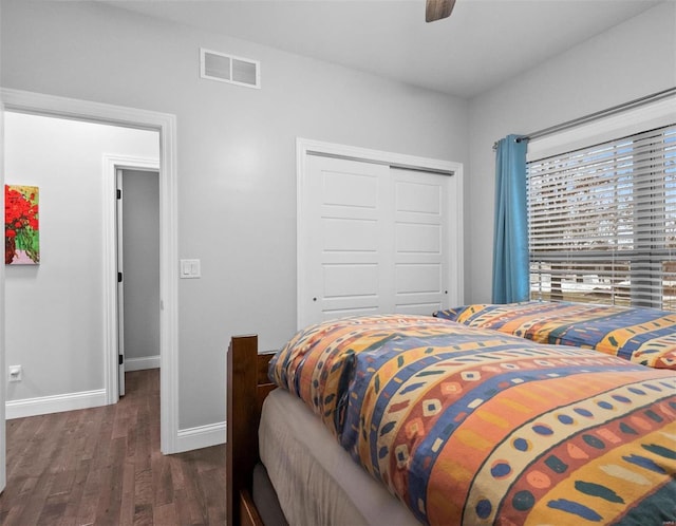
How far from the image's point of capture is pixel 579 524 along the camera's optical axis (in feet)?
1.32

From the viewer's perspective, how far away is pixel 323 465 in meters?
0.82

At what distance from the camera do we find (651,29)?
2369 millimetres

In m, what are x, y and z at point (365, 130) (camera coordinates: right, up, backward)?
(0.23, 1.09, -3.15)

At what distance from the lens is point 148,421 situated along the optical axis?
9.46ft

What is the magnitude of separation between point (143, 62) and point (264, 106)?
795 mm

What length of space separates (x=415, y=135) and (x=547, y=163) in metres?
1.09

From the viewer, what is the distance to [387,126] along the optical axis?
10.6 feet

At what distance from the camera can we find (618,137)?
257 centimetres

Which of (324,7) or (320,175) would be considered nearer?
(324,7)

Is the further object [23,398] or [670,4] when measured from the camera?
[23,398]

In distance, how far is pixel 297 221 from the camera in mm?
2871

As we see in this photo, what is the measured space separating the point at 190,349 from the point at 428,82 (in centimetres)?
287

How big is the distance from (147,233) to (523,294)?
400 centimetres

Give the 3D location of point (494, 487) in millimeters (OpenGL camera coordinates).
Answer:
(193, -276, -471)

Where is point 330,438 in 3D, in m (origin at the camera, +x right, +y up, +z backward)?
(-0.02, -0.40, -0.88)

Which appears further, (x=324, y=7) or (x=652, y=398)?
(x=324, y=7)

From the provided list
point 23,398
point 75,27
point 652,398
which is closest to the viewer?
point 652,398

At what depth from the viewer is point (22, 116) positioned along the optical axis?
3.04 m

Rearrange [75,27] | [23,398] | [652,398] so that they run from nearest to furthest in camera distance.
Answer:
[652,398], [75,27], [23,398]

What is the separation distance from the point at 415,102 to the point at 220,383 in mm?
2788

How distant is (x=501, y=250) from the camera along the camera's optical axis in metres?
3.20

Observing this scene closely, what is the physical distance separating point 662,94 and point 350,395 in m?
2.79
